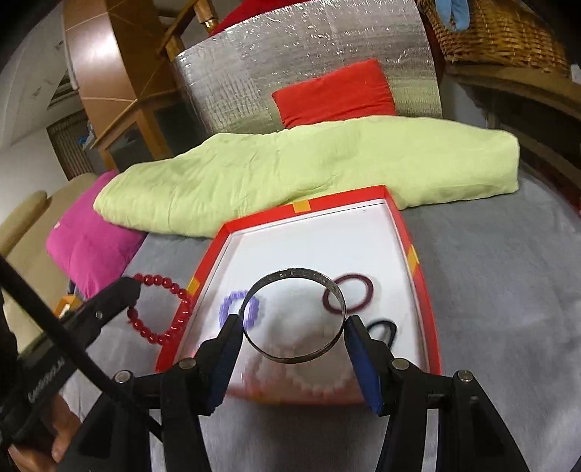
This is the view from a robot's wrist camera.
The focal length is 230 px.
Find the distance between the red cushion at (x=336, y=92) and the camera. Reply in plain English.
Measured from the camera, the red cushion at (x=336, y=92) is 66.5 cm away.
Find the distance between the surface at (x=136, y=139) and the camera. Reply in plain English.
Measured from the camera, the surface at (x=136, y=139) is 76.0 cm away.
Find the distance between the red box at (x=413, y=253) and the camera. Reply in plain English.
Measured from the camera, the red box at (x=413, y=253) is 19.5 cm away.
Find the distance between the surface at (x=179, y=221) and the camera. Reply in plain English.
Measured from the camera, the surface at (x=179, y=221) is 39.0 cm away.
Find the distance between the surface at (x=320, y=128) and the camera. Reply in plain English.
Measured from the camera, the surface at (x=320, y=128) is 52.2 cm away.
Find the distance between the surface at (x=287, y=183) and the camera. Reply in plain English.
Measured from the camera, the surface at (x=287, y=183) is 35.2 cm away.
